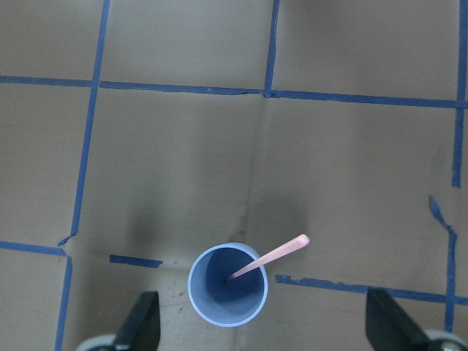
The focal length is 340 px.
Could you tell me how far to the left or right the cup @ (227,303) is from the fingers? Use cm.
left 2.3
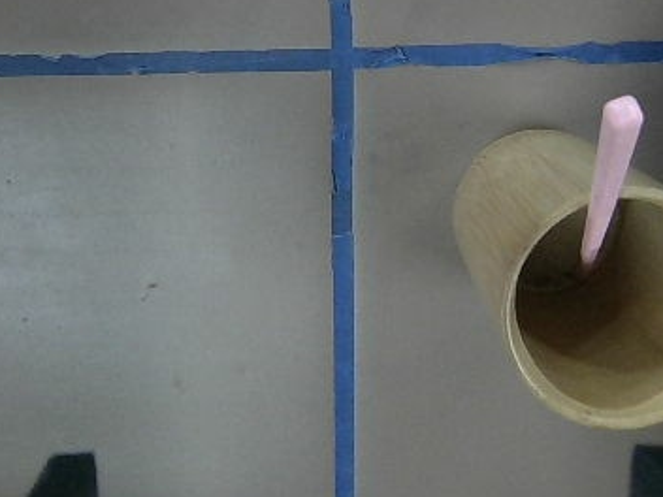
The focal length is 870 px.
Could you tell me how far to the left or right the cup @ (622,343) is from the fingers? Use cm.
right 11.4
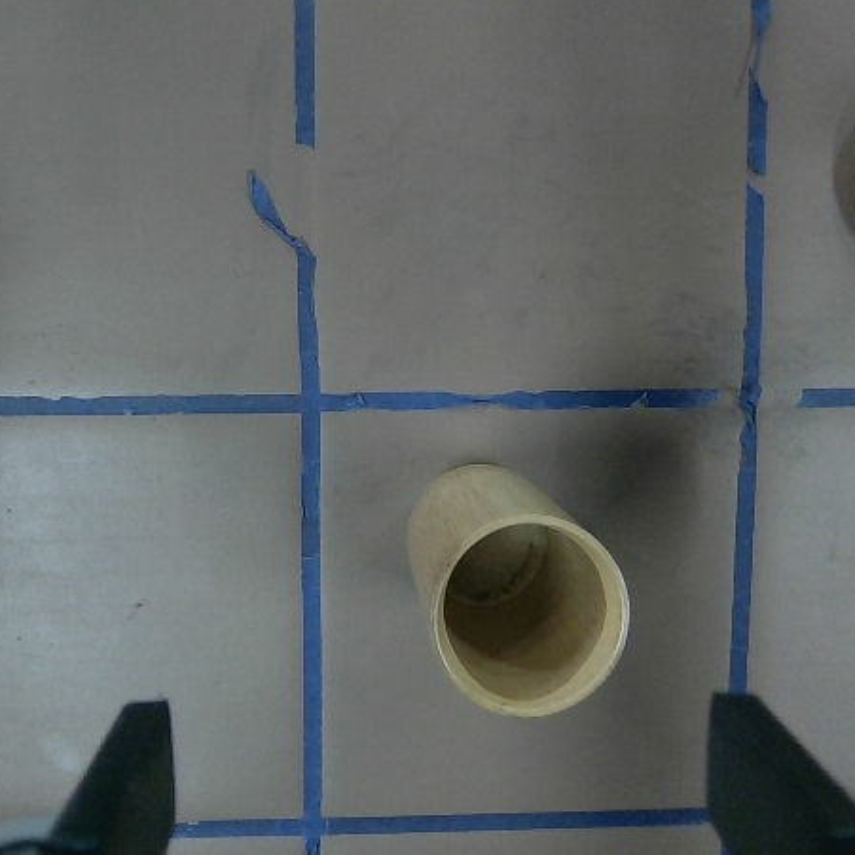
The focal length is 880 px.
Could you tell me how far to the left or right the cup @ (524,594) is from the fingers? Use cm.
right 6.8
